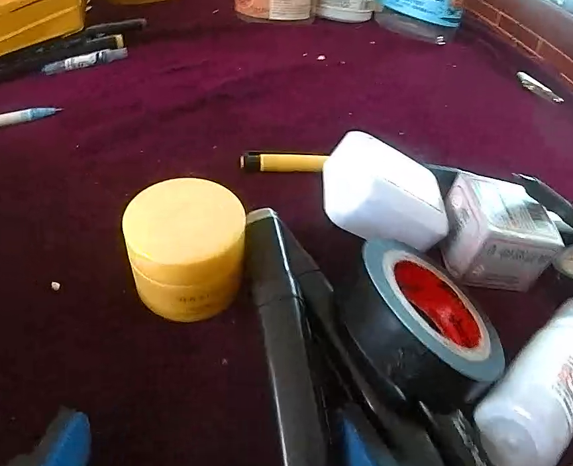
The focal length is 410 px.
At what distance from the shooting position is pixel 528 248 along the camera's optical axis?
151 millimetres

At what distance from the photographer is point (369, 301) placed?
0.112 metres

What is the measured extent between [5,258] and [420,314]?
0.160 metres

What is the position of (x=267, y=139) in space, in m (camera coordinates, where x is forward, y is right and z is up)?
(0.217, -0.009, 0.051)

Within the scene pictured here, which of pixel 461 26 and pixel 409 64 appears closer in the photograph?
pixel 409 64

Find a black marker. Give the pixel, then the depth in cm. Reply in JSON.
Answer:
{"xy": [298, 435], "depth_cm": 9.2}

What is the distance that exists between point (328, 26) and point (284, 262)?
0.345 meters

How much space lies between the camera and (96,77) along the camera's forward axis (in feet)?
0.850

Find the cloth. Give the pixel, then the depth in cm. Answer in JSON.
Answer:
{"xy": [129, 90], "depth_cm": 24.6}

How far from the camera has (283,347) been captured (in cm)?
10.6

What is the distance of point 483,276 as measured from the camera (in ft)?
0.529

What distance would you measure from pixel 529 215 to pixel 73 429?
0.601 feet

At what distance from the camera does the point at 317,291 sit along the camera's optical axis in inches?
4.90

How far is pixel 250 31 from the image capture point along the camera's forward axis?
343 mm

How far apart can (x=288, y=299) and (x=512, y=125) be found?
0.936ft

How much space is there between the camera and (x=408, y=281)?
0.432 feet

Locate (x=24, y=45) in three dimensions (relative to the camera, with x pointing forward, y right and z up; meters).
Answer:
(0.247, -0.190, 0.158)

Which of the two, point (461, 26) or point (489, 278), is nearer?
point (489, 278)

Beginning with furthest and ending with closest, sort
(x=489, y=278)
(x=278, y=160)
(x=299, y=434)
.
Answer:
(x=278, y=160) > (x=489, y=278) > (x=299, y=434)
